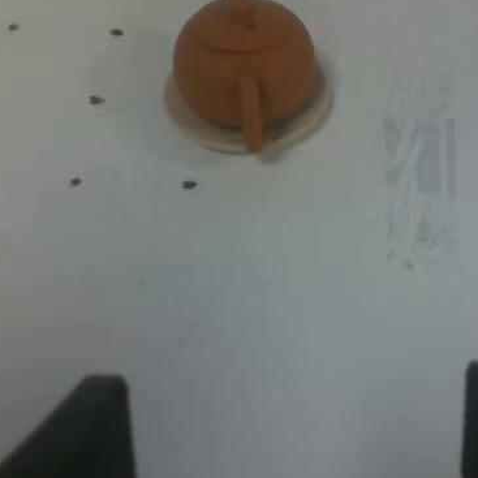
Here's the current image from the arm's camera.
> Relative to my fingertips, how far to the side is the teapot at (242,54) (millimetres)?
left by 13
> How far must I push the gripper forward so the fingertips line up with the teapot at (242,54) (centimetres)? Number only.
35.1
